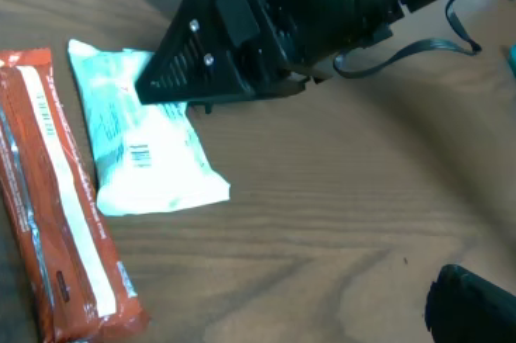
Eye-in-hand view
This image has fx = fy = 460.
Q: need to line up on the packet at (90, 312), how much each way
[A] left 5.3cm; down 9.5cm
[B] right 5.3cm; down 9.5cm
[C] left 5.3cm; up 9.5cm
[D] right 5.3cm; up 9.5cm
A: [A] left 5.3cm; down 9.5cm
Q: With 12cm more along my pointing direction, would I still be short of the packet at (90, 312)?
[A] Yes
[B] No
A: [B] No
